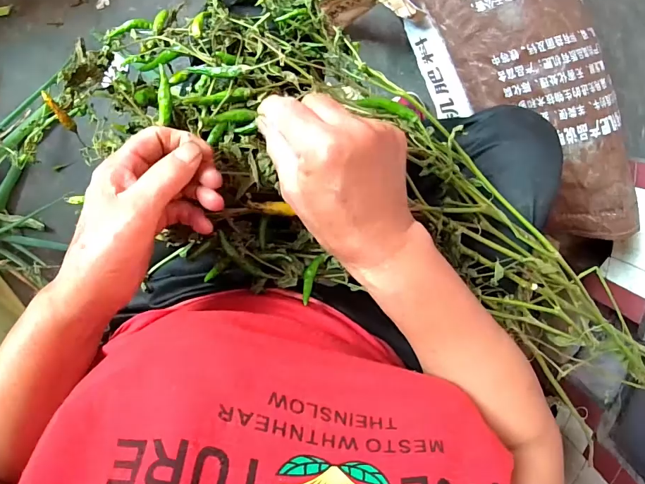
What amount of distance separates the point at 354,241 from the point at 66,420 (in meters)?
0.179

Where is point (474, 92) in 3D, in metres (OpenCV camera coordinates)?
(0.250, -0.226, 0.624)

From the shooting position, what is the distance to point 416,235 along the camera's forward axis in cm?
26.5

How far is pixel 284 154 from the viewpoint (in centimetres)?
25.2

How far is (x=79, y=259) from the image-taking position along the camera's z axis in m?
0.211

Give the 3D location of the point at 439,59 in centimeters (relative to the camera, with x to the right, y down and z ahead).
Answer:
(20.4, -28.6, 64.4)

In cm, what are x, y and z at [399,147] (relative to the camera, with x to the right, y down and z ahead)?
(4.7, -5.4, 25.0)

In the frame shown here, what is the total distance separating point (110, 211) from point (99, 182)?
0.024 metres

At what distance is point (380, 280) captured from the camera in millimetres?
258

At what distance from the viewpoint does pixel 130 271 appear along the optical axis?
22.7cm

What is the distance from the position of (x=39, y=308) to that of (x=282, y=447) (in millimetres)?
161

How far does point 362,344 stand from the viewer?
315 mm

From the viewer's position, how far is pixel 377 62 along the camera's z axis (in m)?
0.784

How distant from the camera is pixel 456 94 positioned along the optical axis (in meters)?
0.656

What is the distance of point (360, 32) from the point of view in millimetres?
767

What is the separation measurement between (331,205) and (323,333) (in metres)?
0.101
